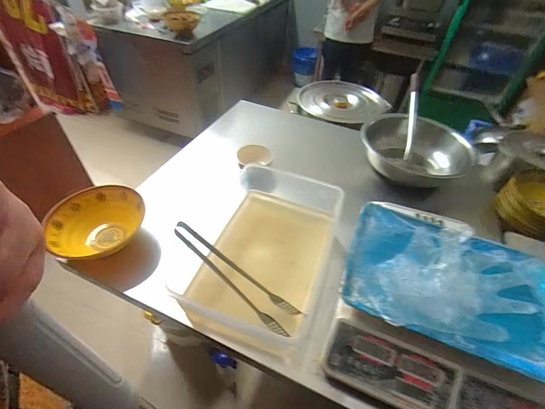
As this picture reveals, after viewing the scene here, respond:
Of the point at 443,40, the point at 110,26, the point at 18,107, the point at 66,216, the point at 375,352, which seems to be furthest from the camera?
the point at 443,40

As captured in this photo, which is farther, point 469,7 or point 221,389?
point 469,7

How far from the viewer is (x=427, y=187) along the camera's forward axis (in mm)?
785

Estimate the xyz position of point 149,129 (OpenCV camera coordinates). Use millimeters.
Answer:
(-942, -574, 2161)

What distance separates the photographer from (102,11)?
1.565 metres

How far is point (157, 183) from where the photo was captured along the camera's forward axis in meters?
0.818

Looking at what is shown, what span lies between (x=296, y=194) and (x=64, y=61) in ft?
7.696

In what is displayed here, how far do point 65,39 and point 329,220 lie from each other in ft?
7.648

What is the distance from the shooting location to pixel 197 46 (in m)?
1.559

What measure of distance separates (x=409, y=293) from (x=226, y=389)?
3.267 ft

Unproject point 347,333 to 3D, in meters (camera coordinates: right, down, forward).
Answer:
(0.121, 0.208, 0.456)

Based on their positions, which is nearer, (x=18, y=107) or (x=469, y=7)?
(x=18, y=107)

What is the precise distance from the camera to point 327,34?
174.5cm

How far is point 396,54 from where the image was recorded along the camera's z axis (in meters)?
1.801

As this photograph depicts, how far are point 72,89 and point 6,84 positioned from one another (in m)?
1.115

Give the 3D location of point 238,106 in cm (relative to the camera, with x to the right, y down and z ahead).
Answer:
(-12.4, -36.1, 103.2)

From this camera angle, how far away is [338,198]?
0.643m

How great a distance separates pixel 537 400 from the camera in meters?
0.395

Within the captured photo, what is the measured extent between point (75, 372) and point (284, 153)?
91.6 centimetres

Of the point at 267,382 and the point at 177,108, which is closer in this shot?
the point at 267,382

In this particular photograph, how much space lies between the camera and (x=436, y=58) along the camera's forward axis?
6.493 feet

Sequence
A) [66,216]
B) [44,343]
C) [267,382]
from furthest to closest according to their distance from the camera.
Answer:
1. [267,382]
2. [66,216]
3. [44,343]

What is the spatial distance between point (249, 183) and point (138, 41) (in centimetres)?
147.0
